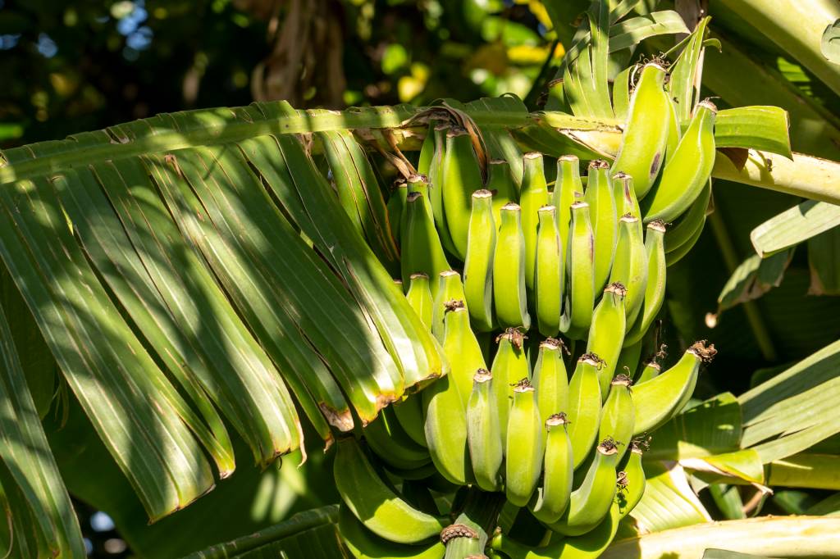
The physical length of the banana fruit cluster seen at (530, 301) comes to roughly 0.5 m.
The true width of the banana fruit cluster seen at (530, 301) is 0.3 m.
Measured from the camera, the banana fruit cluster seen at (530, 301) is 1.4 m away.
